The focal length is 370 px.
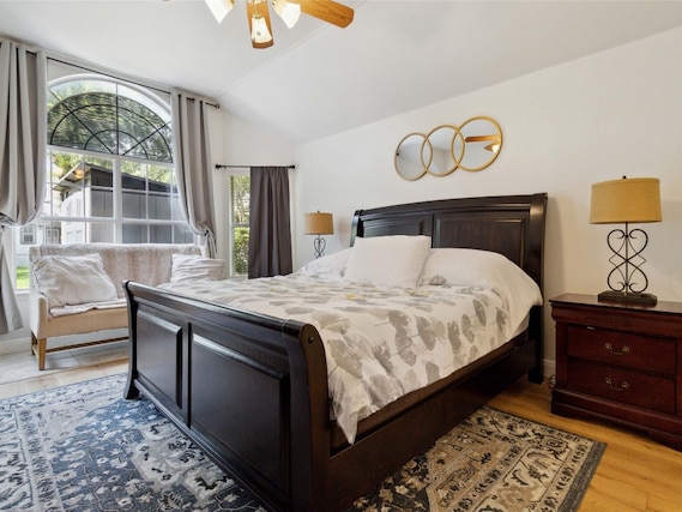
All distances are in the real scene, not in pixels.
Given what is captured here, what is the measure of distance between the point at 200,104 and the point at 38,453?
4046mm

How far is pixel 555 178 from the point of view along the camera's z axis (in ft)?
8.99

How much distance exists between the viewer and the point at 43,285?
3.28m

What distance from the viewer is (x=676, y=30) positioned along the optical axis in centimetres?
219

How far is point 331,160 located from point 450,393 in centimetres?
353

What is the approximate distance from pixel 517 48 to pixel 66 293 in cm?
423

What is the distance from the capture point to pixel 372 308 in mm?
1624

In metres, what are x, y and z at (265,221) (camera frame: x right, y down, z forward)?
(-0.99, -0.46, 4.91)

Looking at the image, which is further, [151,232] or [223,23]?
[151,232]

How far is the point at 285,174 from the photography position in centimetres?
504

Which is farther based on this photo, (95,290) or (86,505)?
(95,290)

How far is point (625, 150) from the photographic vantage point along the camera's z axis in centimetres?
240

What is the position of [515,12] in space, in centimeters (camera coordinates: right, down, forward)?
(118, -163, 240)

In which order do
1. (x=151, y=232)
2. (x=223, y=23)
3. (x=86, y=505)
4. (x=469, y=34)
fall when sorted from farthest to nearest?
(x=151, y=232), (x=223, y=23), (x=469, y=34), (x=86, y=505)

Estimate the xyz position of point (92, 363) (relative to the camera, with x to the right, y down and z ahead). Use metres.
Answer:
(-2.18, 0.95, 3.33)

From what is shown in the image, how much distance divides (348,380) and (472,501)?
2.60 feet

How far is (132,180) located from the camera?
4.44 meters

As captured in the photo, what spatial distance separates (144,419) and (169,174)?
3366 mm

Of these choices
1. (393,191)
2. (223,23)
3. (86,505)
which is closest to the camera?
(86,505)

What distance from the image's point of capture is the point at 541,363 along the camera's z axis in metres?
2.68

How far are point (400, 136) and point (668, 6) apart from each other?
7.11 feet

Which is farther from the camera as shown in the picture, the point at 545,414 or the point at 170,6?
the point at 170,6

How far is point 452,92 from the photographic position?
129 inches
